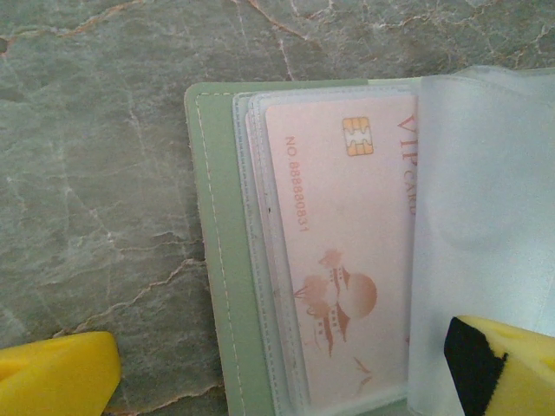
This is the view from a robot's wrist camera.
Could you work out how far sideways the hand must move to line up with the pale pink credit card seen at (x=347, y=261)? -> Right: 2.0 cm.
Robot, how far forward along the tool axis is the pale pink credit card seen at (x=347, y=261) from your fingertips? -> 1.4 cm.
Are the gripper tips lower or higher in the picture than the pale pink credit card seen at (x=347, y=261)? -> Lower.
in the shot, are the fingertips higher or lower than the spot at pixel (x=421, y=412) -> Higher.
